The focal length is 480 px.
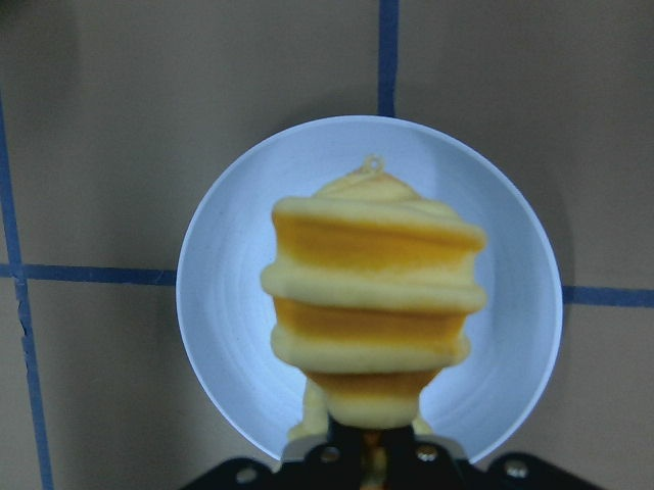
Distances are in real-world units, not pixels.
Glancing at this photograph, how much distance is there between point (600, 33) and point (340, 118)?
131mm

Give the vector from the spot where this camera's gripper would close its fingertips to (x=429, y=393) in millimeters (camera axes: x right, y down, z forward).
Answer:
(46, 28, 113)

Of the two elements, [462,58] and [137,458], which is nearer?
[462,58]

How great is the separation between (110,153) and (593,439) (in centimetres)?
32.4

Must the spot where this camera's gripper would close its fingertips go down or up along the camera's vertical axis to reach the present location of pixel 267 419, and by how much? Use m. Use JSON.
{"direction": "down", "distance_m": 0.046}

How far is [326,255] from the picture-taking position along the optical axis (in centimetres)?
13.1

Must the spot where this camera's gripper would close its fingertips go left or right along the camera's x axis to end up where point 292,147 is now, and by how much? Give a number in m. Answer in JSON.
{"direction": "left", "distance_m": 0.030}

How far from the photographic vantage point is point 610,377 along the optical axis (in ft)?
0.838

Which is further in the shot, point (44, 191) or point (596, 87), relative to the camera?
point (44, 191)

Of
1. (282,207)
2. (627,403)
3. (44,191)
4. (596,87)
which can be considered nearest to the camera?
(282,207)

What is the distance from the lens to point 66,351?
0.319 meters

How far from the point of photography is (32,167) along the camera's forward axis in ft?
0.984

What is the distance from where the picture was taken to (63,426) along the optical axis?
331mm

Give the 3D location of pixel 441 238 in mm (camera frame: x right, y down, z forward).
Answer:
(32, -2, 134)

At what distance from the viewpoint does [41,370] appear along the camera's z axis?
326mm

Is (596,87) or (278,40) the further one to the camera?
(278,40)

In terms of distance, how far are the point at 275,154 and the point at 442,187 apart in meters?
0.089

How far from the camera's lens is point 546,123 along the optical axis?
23.9 cm

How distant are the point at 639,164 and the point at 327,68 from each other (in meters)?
0.165

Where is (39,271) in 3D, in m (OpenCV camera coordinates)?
(-0.191, 0.017, 0.313)

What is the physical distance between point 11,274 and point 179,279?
0.466 ft

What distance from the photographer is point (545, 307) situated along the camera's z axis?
0.766 ft

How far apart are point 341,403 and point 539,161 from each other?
17.5cm

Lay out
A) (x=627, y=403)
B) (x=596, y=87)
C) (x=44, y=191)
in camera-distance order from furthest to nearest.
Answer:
(x=44, y=191)
(x=627, y=403)
(x=596, y=87)

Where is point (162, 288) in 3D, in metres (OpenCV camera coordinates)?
(-0.104, 0.027, 0.297)

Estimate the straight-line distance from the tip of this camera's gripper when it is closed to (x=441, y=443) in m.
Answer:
0.043

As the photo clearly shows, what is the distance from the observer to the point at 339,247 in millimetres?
130
